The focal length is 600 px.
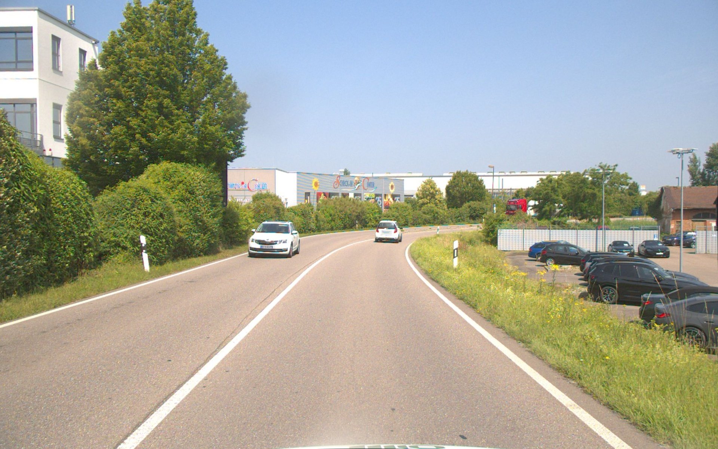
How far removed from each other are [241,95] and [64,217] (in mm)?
13583

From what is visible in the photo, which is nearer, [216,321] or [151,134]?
[216,321]

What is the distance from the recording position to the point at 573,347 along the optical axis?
7.18 metres

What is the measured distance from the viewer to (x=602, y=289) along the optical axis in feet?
84.9

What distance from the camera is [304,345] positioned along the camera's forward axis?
7.67m

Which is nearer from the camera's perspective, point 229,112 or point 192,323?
point 192,323

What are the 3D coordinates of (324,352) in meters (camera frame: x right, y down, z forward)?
(-0.48, 1.50, 7.22)

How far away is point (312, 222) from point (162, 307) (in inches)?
1770

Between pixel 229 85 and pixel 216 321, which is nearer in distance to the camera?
pixel 216 321

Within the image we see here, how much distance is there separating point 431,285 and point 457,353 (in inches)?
316

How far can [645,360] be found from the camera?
6.18 meters

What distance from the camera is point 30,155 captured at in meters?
12.3

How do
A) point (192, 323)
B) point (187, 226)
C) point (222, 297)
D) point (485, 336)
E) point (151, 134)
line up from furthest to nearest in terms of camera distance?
point (151, 134) → point (187, 226) → point (222, 297) → point (192, 323) → point (485, 336)

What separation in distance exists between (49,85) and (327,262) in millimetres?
25905

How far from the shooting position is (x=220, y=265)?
2060 cm

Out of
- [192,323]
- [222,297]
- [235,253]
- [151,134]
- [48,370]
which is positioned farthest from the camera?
[235,253]

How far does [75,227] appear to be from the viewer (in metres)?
13.9

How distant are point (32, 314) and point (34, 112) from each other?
3241cm

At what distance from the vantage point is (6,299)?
436 inches

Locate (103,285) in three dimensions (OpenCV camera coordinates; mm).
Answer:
(-5887, 1393, 13589)

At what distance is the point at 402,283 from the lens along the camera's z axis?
623 inches

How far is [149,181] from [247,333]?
15314 millimetres

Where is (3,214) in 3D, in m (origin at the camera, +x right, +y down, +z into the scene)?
(-6.09, -0.11, 10.20)
